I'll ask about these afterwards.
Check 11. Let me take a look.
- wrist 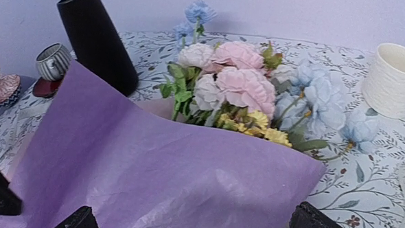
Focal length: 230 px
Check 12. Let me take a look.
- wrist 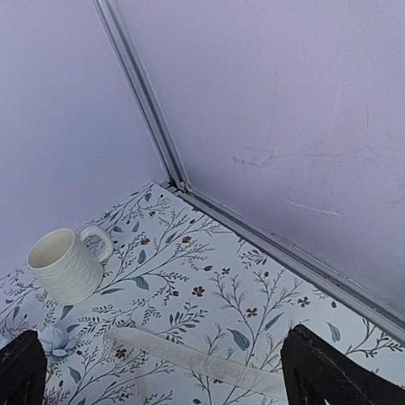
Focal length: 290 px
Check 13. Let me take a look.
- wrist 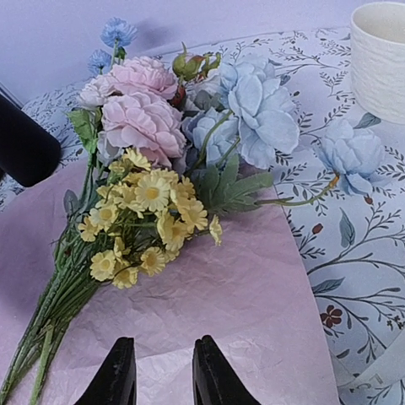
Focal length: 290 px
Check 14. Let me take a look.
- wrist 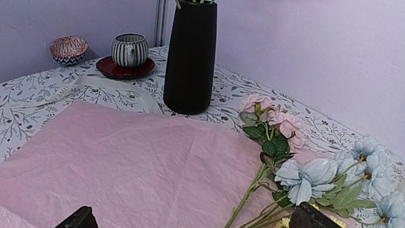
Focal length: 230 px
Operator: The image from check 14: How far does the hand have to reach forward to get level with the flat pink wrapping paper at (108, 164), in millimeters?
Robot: 185
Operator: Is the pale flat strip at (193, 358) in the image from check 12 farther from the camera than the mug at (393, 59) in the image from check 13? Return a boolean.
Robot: True
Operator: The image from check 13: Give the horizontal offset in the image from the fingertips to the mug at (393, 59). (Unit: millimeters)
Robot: right by 181
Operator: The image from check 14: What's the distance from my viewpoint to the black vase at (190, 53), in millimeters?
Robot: 401
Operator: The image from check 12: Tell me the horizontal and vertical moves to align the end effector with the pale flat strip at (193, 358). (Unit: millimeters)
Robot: right by 35; down by 191
